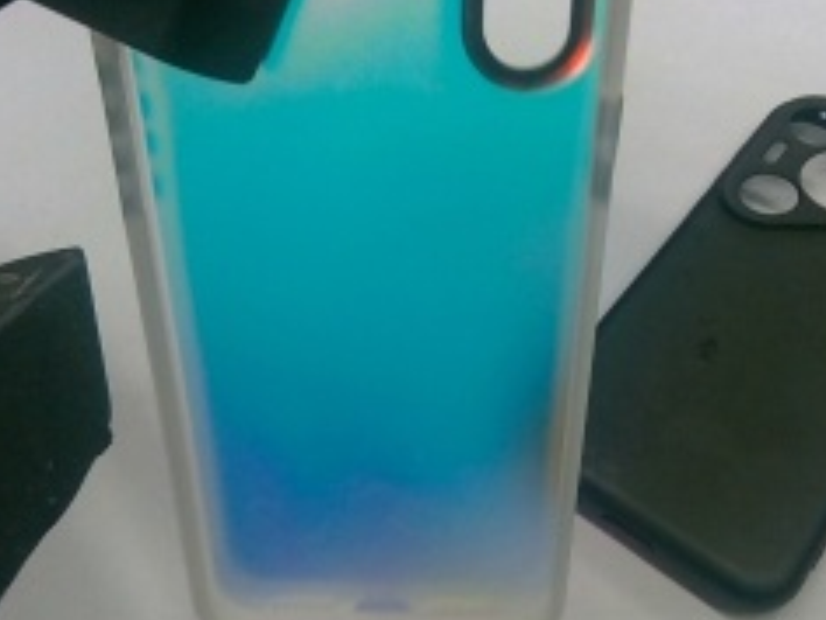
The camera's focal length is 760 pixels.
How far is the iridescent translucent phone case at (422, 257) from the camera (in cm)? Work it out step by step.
Physical size: about 7.2 cm
Edges: (134, 257), (596, 257)
Size in the image = 596 - 134 = 462 px
Distance = focal length * physical size / size in the image = 760 * 7.2 / 462 = 11.8 cm
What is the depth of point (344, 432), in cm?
13.2
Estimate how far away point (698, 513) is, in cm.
18.3
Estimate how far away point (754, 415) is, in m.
0.195
